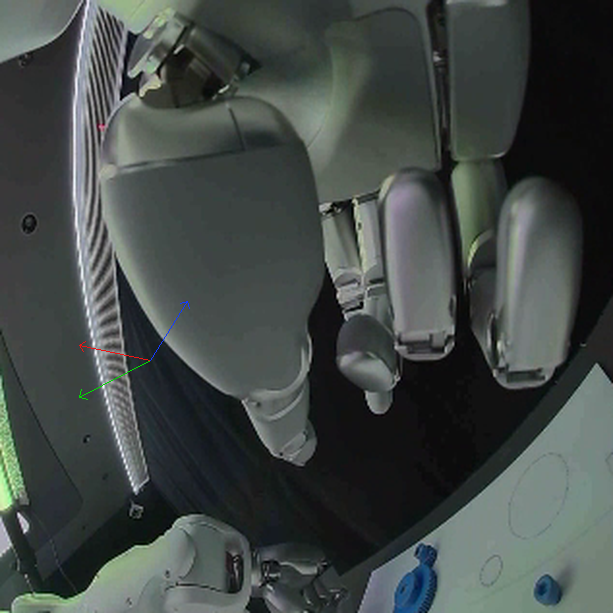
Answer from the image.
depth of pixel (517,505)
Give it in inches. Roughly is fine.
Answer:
6 in
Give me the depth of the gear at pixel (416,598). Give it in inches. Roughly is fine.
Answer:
7 in
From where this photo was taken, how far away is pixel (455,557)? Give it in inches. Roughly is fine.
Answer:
7 in
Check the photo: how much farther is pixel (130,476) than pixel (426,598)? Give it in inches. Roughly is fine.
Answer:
89 in
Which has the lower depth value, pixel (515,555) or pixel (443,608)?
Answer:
Pixel (515,555)
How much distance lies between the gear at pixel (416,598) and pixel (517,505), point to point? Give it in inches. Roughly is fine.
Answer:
5 in
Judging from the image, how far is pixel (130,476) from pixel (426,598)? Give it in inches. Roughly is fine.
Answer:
137 in
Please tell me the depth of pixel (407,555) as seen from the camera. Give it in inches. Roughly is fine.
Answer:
10 in
